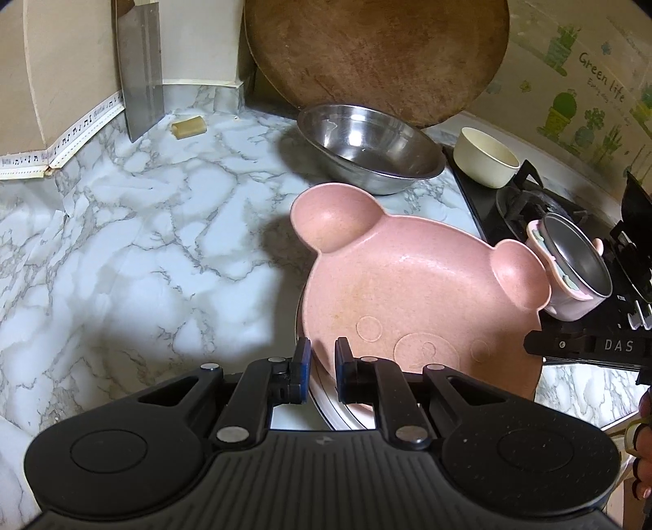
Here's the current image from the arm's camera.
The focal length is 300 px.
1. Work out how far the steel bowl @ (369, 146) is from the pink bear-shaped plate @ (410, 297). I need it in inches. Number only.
10.3
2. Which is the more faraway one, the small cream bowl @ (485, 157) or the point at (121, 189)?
small cream bowl @ (485, 157)
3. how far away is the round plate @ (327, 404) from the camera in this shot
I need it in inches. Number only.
5.6
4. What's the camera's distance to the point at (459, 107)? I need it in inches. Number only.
15.9
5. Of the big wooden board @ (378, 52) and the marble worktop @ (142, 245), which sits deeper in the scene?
big wooden board
